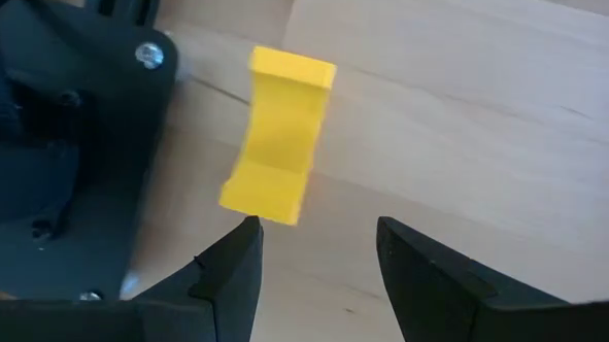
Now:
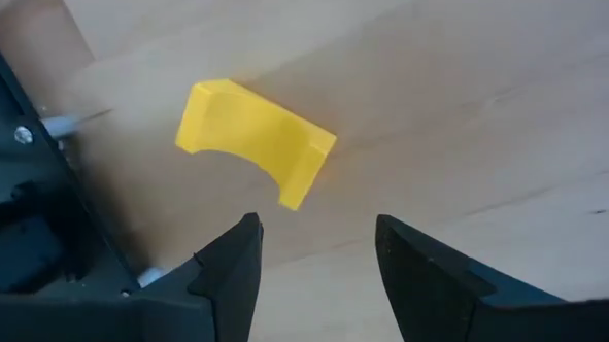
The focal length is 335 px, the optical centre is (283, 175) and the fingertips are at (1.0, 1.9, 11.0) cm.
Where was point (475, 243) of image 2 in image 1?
out of view
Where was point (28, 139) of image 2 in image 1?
[149, 63]
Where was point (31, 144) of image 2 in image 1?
[147, 69]
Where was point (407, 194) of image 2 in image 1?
out of view
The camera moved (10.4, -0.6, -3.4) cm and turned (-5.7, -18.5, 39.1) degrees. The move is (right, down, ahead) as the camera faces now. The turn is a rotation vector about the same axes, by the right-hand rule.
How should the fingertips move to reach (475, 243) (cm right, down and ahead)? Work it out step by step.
Same point in image 1: out of view, so can't triangulate
Depth by eye ≈ 15.3 cm
Right of the camera ≈ 8.9 cm
Down from the camera ≈ 3.2 cm
From the fingertips = (right, down, depth) - fingertips = (8.9, 3.2, 15.3) - (1.0, 1.9, 11.0) = (7.9, 1.3, 4.3) cm
Between the fingers? no
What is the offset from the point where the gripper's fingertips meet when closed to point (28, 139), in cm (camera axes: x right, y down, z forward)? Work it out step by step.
Same point in image 1: (149, 63)
Lens distortion: small
Corrected for the turn = (149, 63) rotated by (5.7, 18.5, -39.1) degrees = (208, 109)
Shift in x = 208 - 28 = 180 px
Pixels from centre = 208 - 283 = -75 px
Depth = (focal length · move right - pixels from centre · move ahead) / shift = (335 · 10.4 - (-75) · (-3.4)) / 180 = (3484 - 255) / 180 = 3229 / 180 = 17.9 cm
Right of the camera ≈ -13.8 cm
Down from the camera ≈ -1.9 cm
From the fingertips = (right, down, depth) - fingertips = (-13.8, -1.9, 17.9) - (1.0, 1.9, 11.0) = (-14.8, -3.8, 6.9) cm
Between the fingers? no
